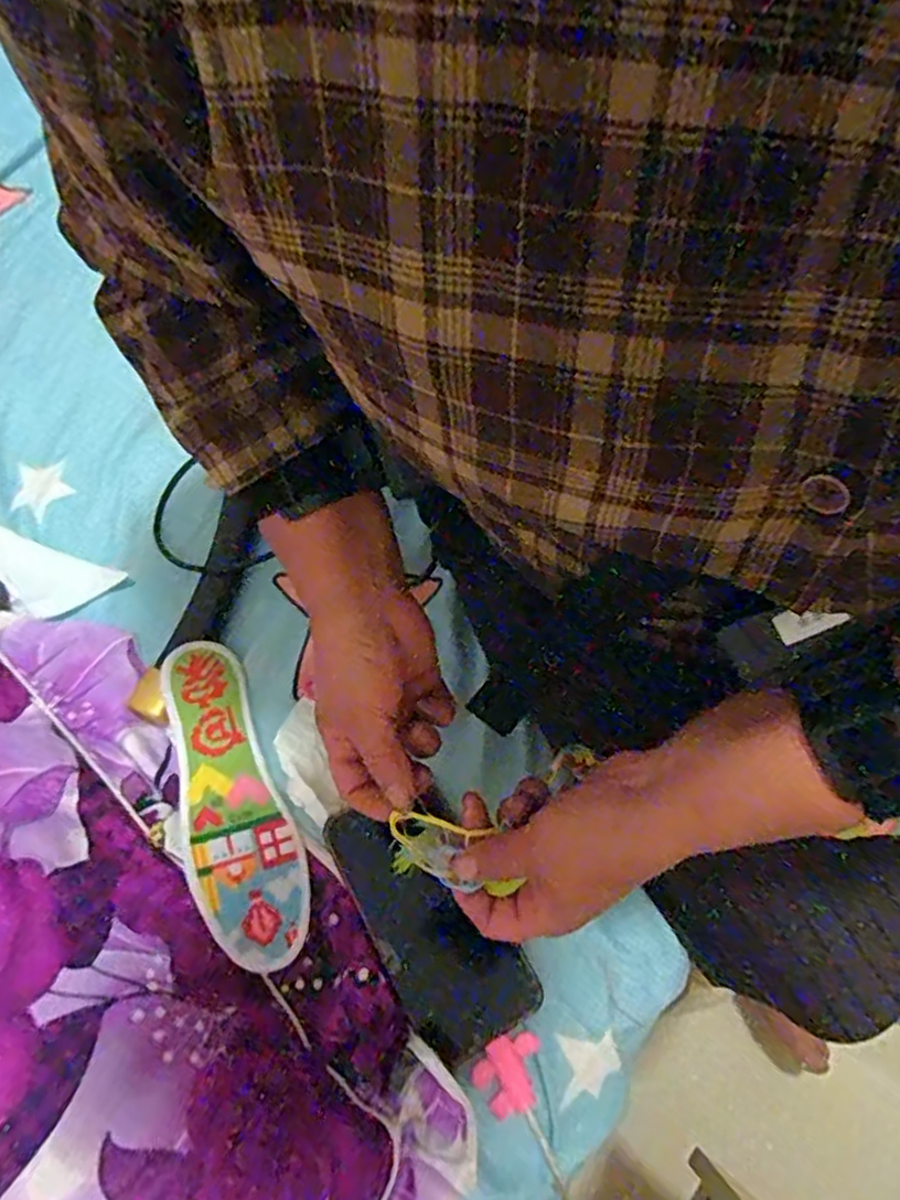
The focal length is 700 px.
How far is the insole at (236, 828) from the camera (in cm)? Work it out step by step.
Edge pixels: (177, 647), (284, 969)
Actual span parallel to the image plane: about 22.2 cm
Span in the image = sqrt((284 - 177)^2 + (969 - 647)^2) = 339 px
Depth = focal length * actual span / span in the image = 700 * 22.2 / 339 = 45.8 cm
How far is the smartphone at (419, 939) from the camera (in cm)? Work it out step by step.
Edge pixels: (338, 814), (502, 1035)
Actual span parallel to the image plane: about 17.0 cm
Span in the image = sqrt((502 - 338)^2 + (1035 - 814)^2) = 275 px
Depth = focal length * actual span / span in the image = 700 * 17.0 / 275 = 43.3 cm
